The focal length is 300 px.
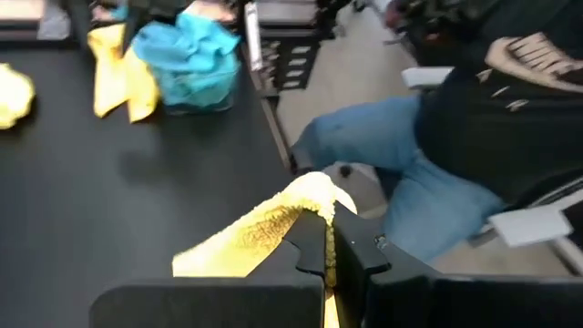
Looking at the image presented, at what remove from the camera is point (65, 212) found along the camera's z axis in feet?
1.51

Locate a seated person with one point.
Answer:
(455, 137)

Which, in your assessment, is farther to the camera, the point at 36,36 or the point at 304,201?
the point at 36,36

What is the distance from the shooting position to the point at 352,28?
2427 mm

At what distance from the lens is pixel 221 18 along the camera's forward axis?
28.32 inches

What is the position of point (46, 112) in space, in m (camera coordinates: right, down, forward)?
(-0.466, -0.103, 0.550)

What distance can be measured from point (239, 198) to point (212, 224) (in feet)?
0.22

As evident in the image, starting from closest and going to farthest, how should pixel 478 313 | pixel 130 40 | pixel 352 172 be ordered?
pixel 478 313 → pixel 130 40 → pixel 352 172

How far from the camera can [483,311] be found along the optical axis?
0.04 m

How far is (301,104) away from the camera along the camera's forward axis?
5.933 ft

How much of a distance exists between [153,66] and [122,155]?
172 mm

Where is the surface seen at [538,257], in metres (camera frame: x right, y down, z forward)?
(1.273, 0.469, 1.516)

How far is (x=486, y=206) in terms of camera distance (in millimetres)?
719

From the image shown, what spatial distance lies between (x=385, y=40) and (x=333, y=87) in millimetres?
858

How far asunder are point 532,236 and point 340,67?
1653 mm

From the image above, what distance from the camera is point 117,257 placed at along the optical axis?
44.2cm

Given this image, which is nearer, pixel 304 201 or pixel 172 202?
pixel 304 201

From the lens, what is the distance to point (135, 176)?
521 mm
